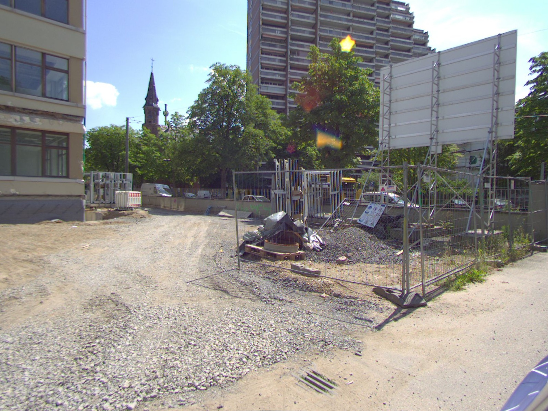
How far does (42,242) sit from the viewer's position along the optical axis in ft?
32.4

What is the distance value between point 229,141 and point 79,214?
14148mm

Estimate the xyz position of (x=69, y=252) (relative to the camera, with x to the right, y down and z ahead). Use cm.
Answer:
(-523, 115, 865)

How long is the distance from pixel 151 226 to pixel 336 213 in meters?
8.37

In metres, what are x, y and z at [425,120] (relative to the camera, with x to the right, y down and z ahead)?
(6.04, -3.27, 13.61)

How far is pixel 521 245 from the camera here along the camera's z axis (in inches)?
359

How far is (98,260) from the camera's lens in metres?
7.66

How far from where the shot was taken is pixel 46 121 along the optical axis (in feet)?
60.7

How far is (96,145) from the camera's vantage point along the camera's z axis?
52436mm

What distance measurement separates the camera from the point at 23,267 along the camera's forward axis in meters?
6.91

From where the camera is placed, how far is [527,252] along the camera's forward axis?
914cm

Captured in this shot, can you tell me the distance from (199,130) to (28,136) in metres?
14.7

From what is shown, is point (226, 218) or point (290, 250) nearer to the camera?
point (290, 250)

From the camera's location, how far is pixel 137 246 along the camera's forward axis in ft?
31.8

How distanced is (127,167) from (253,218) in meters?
29.2

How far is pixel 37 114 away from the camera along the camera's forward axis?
1836 centimetres

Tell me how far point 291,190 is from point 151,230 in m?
6.71

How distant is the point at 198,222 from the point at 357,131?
12224 mm

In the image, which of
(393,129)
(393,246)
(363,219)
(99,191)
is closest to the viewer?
(393,246)

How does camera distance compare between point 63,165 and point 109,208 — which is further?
point 109,208

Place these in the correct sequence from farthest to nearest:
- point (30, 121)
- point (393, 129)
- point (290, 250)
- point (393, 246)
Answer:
point (30, 121) → point (393, 129) → point (393, 246) → point (290, 250)

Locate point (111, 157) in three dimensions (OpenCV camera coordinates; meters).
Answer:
(-25.84, -7.36, 53.48)

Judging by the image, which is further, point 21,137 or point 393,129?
point 21,137
